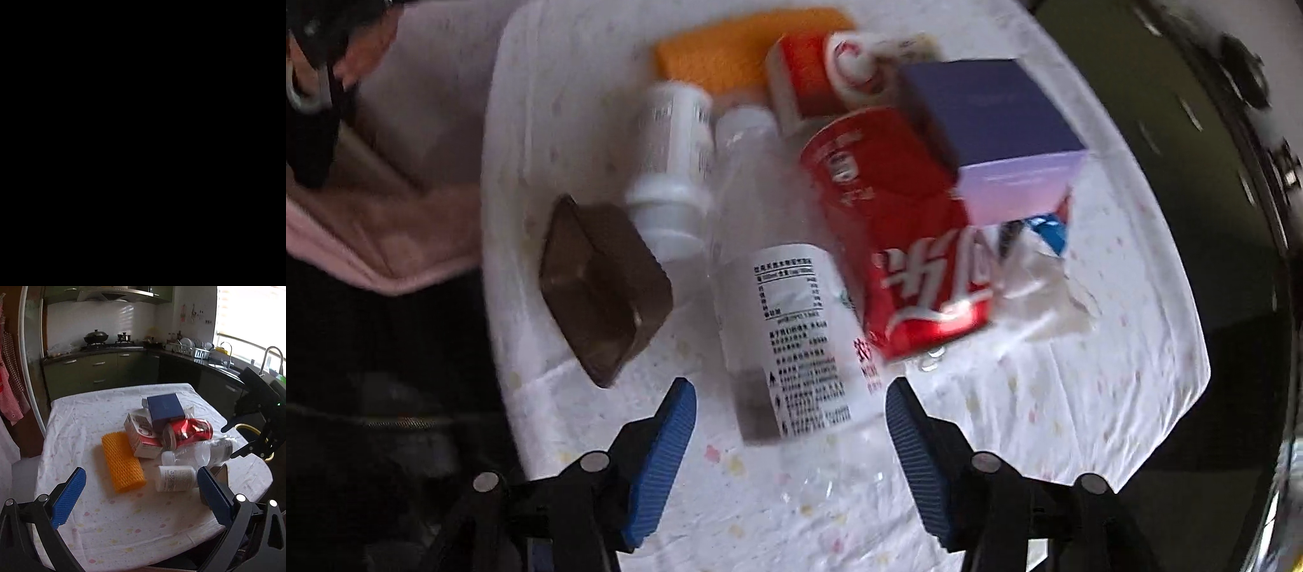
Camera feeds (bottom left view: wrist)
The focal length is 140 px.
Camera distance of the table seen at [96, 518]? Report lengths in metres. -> About 0.18 m
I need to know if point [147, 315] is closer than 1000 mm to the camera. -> No
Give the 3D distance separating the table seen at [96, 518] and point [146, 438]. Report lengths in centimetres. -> About 18 cm
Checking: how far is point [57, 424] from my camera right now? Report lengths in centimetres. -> About 36 cm
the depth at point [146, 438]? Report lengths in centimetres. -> About 28 cm
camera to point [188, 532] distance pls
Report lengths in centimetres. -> About 17 cm
